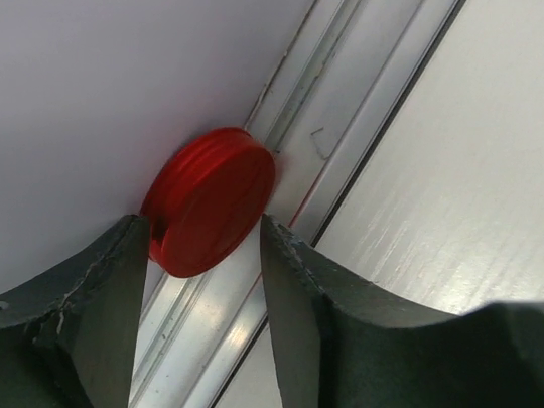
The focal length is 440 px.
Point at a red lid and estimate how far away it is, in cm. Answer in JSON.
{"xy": [212, 187], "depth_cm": 14.6}
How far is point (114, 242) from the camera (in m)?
0.113
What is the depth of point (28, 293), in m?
0.081
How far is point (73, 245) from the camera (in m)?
0.136
